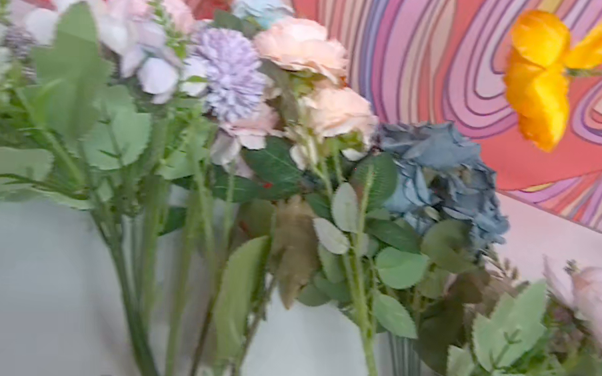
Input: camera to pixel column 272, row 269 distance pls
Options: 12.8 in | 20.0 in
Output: 12.8 in
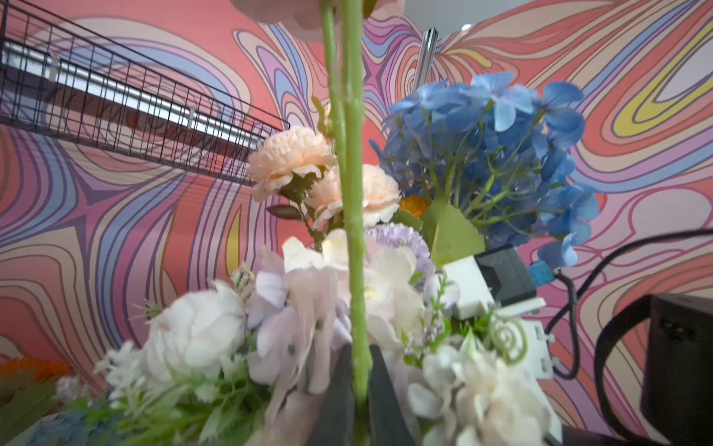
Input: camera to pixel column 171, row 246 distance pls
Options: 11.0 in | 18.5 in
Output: 18.5 in
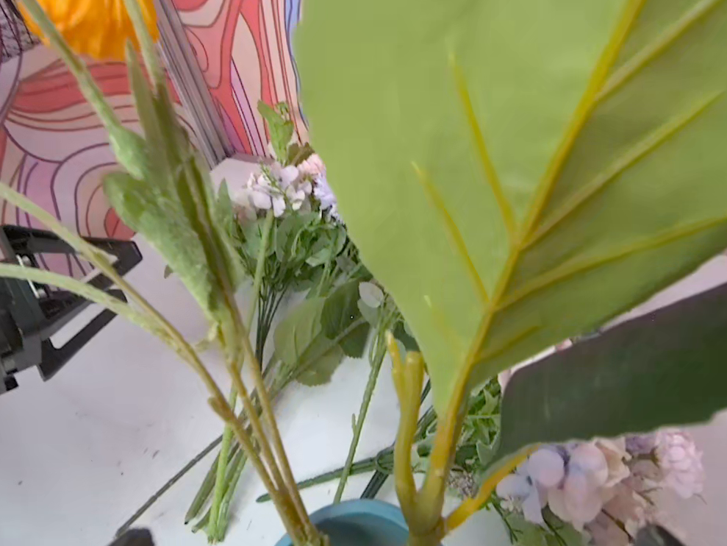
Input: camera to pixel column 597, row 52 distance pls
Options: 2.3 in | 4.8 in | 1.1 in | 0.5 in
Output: 2.3 in
